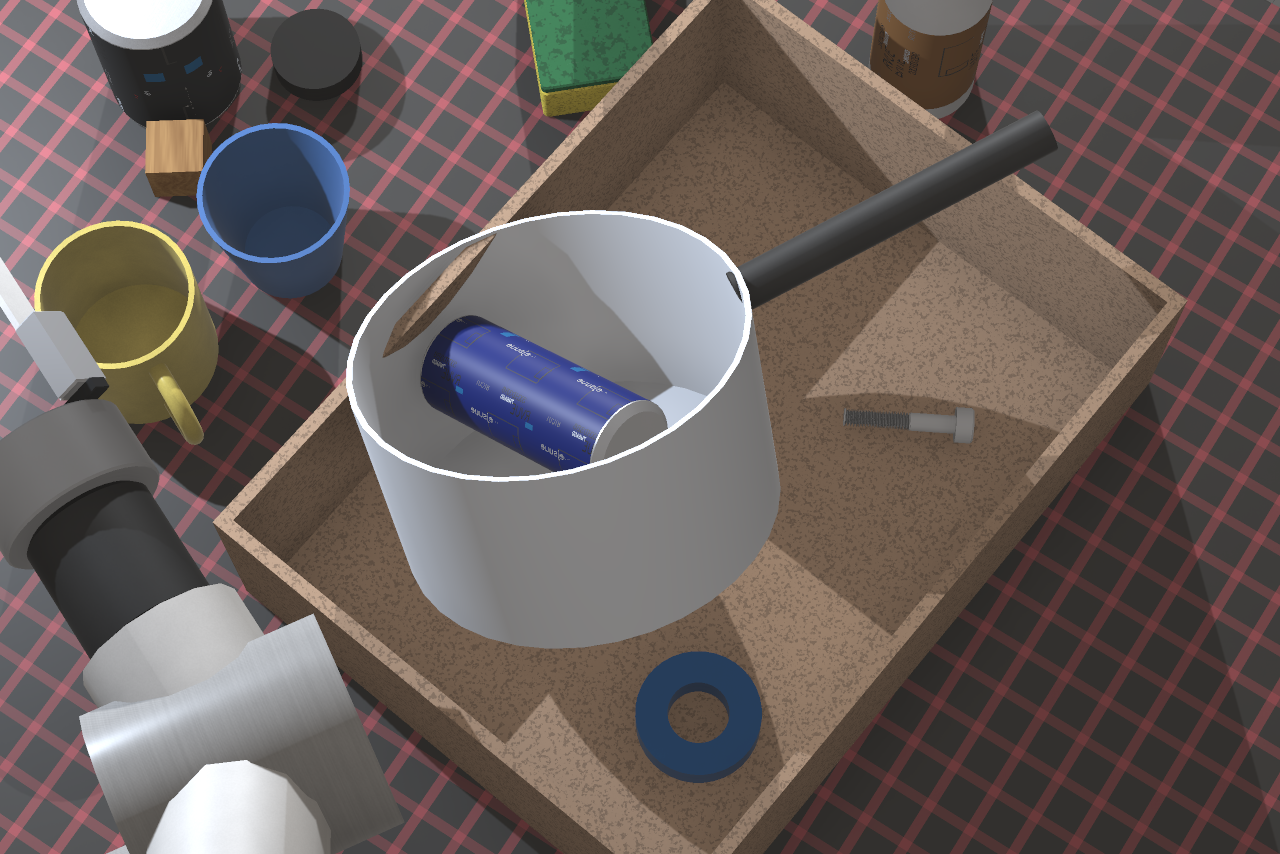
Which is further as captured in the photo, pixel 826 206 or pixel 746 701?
pixel 826 206

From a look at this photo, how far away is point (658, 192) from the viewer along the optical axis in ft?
5.151

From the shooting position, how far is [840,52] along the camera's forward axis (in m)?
1.468

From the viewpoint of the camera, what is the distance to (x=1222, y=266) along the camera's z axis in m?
1.556

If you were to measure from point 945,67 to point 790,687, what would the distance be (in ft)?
1.136

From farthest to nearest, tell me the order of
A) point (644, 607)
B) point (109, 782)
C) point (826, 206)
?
1. point (826, 206)
2. point (644, 607)
3. point (109, 782)

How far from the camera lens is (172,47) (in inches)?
58.76

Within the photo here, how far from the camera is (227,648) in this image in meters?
1.174

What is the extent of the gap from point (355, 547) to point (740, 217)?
282 mm

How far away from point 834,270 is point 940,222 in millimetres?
64

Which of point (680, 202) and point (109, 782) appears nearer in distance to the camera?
point (109, 782)

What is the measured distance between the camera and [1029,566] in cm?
149.9

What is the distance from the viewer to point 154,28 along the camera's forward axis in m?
1.487

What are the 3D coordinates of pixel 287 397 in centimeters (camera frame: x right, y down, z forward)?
(-19.2, -1.6, 153.4)

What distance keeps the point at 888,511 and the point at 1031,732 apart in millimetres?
140

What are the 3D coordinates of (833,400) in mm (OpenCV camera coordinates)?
(105, -14, 1528)

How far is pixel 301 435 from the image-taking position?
139.9cm
